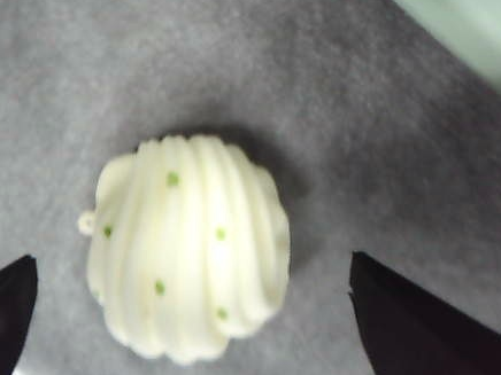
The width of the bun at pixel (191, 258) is 5 cm.
